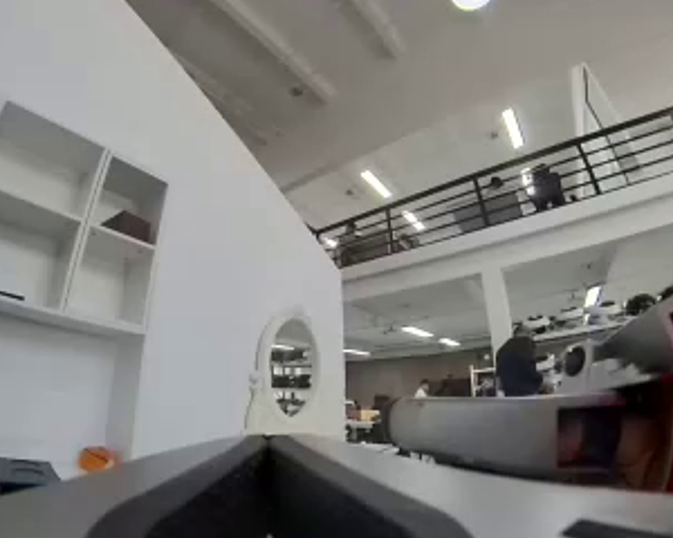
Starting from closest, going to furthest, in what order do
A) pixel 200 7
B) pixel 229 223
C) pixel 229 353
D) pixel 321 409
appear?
pixel 229 353 → pixel 229 223 → pixel 321 409 → pixel 200 7

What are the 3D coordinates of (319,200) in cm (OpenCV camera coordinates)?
(-27.1, -120.3, 594.8)

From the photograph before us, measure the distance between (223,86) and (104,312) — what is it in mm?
4391

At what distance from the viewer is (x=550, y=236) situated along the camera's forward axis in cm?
340.2

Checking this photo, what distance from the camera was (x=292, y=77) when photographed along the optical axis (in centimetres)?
454.5

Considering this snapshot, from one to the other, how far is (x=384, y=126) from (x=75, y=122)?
4.360 m

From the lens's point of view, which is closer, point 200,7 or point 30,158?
point 30,158

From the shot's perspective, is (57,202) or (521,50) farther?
(521,50)

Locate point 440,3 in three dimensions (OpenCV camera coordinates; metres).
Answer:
(1.472, -3.261, 3.725)

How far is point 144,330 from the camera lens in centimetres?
97.5

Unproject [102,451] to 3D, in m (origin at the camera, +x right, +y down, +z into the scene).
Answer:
(-0.753, 0.631, 0.861)

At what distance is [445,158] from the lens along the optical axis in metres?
5.406

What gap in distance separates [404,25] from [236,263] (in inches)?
164.83

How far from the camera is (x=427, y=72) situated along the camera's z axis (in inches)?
178.72

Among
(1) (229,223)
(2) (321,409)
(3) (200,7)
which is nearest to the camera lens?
(1) (229,223)

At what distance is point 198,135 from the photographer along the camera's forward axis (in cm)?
166.3

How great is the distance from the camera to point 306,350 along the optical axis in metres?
2.160

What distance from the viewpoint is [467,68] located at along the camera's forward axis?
4.375 m

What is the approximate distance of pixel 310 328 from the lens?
2112 mm

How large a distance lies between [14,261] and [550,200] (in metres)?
5.040

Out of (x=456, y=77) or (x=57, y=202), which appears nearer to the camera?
(x=57, y=202)

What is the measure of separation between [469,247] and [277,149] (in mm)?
3465

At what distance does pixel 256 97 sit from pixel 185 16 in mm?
1595
